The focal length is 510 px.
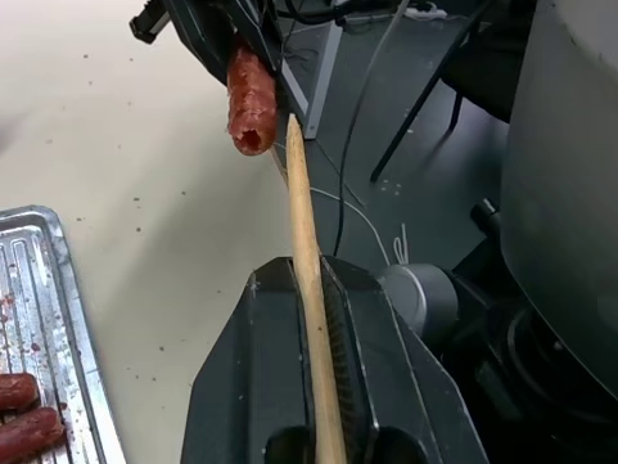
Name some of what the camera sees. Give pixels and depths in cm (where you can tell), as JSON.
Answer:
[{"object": "sausage", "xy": [252, 103]}, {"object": "skewer", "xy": [300, 251], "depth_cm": 9.5}]

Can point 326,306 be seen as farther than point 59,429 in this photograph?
No

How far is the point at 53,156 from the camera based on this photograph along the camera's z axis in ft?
1.259

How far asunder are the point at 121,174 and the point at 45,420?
0.209 meters

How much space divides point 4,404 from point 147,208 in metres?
0.169

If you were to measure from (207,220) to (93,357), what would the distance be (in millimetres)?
131

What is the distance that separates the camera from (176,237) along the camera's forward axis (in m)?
0.348

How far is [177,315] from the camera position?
305 millimetres

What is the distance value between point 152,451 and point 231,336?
0.697ft

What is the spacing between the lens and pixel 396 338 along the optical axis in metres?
0.070

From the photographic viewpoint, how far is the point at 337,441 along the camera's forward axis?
0.212 feet

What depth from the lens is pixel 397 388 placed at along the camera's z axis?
2.48 inches

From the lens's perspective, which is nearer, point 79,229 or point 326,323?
point 326,323

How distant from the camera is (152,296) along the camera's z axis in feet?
1.020

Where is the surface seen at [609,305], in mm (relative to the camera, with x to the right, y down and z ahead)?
(144, 35, 252)

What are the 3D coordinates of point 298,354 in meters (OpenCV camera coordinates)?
(-0.001, 0.016, 0.066)

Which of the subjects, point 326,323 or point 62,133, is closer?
point 326,323

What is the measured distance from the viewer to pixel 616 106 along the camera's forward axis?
0.205 meters
